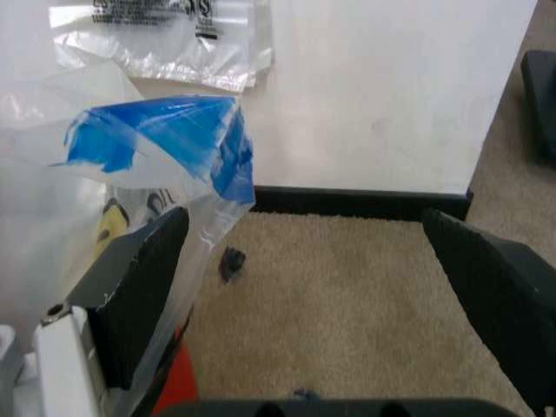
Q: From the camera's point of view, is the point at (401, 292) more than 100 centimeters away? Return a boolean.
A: False
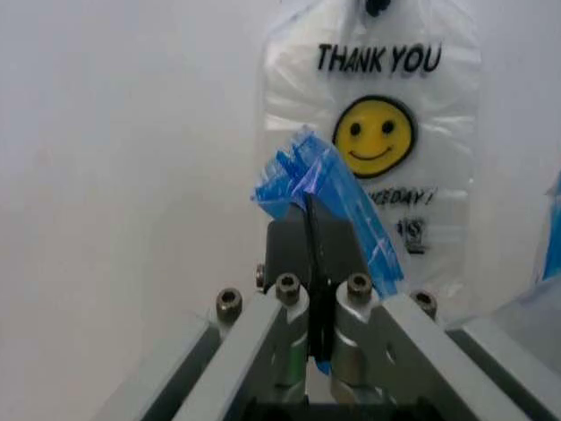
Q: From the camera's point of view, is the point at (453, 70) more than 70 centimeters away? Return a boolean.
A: False
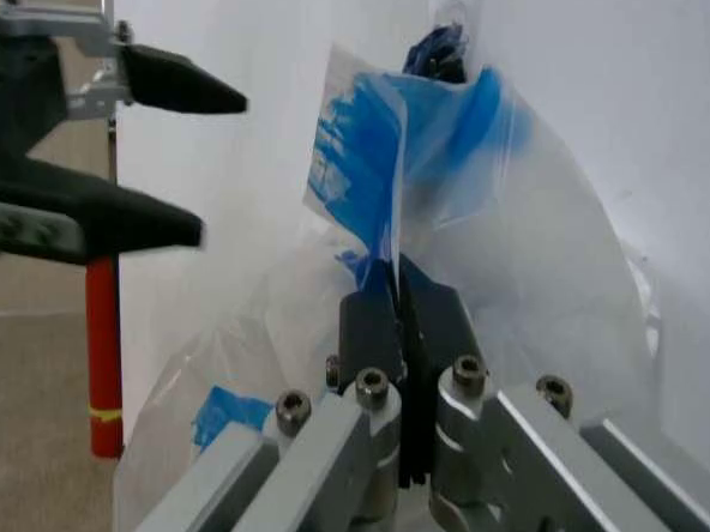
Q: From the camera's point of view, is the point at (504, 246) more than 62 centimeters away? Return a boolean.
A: False
